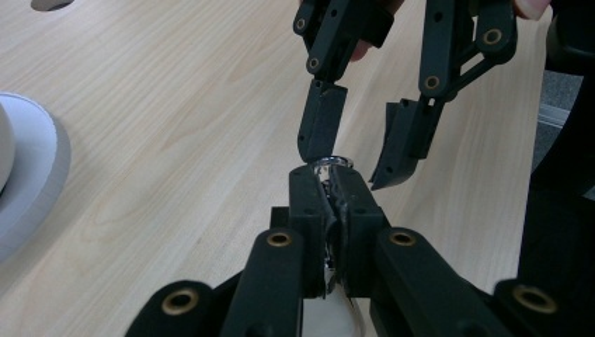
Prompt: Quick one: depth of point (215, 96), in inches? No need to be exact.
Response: 10

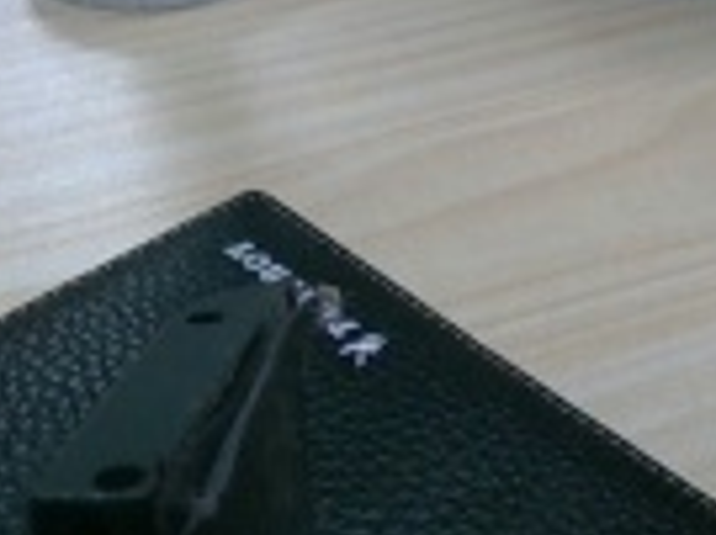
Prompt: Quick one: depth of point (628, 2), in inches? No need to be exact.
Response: 10

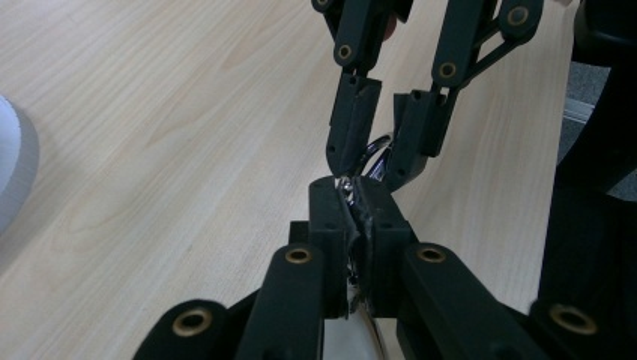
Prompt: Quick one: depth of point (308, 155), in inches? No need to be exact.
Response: 9

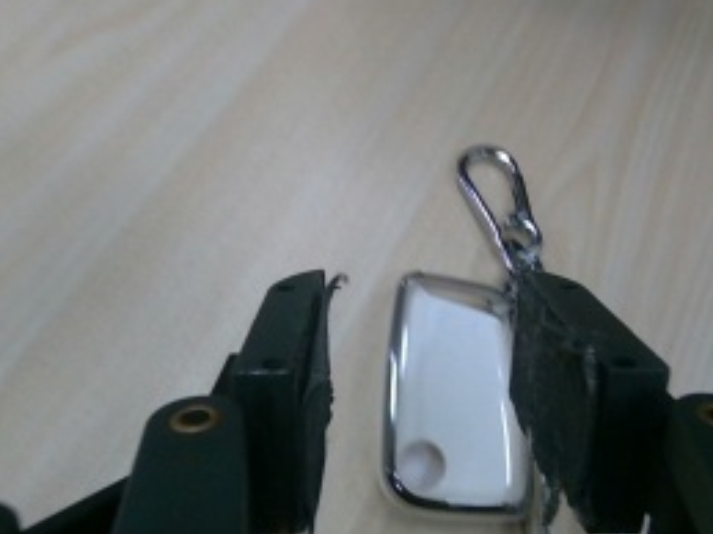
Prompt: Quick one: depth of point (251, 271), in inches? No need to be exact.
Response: 7

